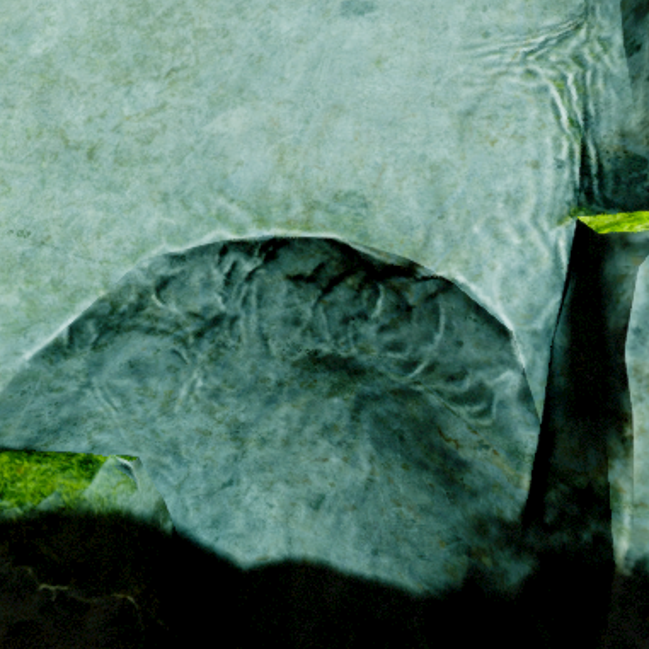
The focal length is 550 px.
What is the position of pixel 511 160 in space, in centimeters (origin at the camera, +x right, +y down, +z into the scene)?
(38, -34, 113)

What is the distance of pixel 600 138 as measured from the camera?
112cm

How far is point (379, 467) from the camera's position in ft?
4.80

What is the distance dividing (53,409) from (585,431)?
1.12 m

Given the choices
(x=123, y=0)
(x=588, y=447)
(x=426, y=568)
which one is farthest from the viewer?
(x=426, y=568)

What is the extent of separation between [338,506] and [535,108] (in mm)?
1115

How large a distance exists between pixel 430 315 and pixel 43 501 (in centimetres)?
94

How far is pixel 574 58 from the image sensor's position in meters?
1.16

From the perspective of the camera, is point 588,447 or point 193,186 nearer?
point 588,447

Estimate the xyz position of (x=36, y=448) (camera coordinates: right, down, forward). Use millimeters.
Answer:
(-682, 292, 1254)

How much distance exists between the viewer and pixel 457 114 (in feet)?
3.74

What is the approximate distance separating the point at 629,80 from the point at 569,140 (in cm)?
15

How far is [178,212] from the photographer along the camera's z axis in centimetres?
116

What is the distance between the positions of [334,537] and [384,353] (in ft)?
2.09

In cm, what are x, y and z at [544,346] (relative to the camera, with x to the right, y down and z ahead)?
(43, 4, 114)

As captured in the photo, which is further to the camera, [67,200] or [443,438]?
[443,438]

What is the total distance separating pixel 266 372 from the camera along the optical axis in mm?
1386

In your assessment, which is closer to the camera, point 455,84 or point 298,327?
point 455,84

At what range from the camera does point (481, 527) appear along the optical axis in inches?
51.9

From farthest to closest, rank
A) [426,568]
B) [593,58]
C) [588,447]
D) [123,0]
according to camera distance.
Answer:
1. [426,568]
2. [123,0]
3. [593,58]
4. [588,447]

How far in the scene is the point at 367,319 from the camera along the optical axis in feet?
4.08

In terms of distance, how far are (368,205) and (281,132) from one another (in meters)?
0.25

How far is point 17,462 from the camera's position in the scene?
1199 mm
